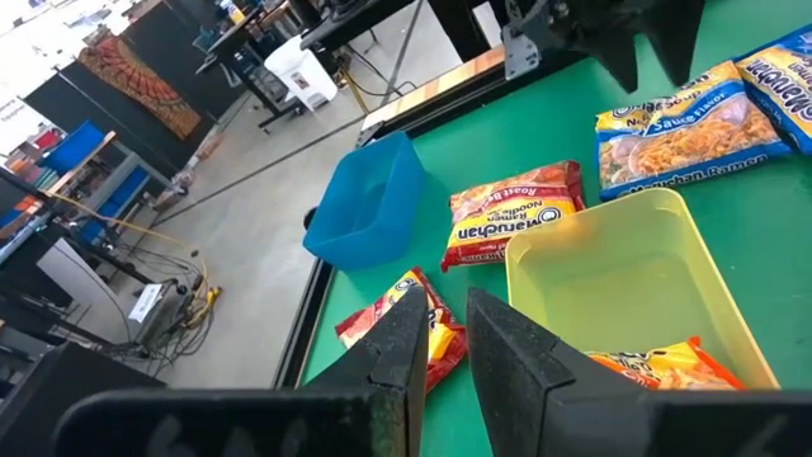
1. Suppose the lens faces south horizontally: is the yellow bin at x=615, y=281 more to the west or east of the image centre? Return JSON.
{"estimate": "west"}
2. Before grasping, the arm should get the yellow bin at x=615, y=281 into the image centre. Should the camera yaw left or right? Return JSON.
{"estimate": "right"}
